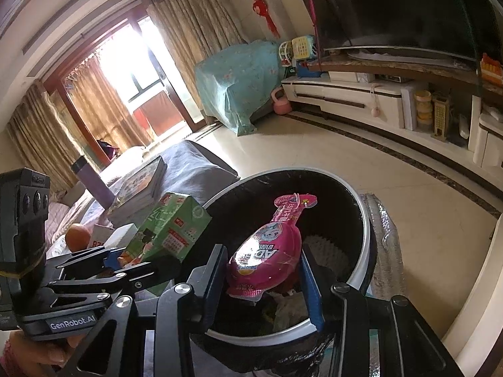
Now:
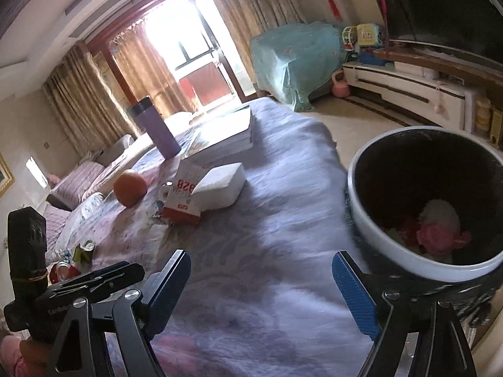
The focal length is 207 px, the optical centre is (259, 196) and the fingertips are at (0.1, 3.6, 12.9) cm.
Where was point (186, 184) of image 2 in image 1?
[99, 244]
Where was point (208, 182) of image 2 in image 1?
[108, 243]
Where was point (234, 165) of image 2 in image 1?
[128, 226]
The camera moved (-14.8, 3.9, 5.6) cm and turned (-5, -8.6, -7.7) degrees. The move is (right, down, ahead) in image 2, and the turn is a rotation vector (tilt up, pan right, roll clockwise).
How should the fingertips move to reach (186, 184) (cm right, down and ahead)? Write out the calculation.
Same point in image 1: (99, 244)
Lens distortion: too large to triangulate
Depth ≈ 26.2 cm
Right of the camera ≈ -9.7 cm
Down from the camera ≈ -1.6 cm
From the fingertips = (right, down, depth) - fingertips = (-9.7, -1.6, 26.2) - (0.1, 3.6, 12.9) = (-9.8, -5.2, 13.3) cm
Would the fingertips close on that exact spot? no
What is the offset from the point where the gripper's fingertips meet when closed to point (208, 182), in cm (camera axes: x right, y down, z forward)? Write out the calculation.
Same point in image 1: (108, 243)
Lens distortion: too large to triangulate
Depth ≈ 25.6 cm
Right of the camera ≈ -6.5 cm
Down from the camera ≈ -1.8 cm
From the fingertips = (right, down, depth) - fingertips = (-6.5, -1.8, 25.6) - (0.1, 3.6, 12.9) = (-6.6, -5.4, 12.7) cm
Would the fingertips close on that exact spot? no
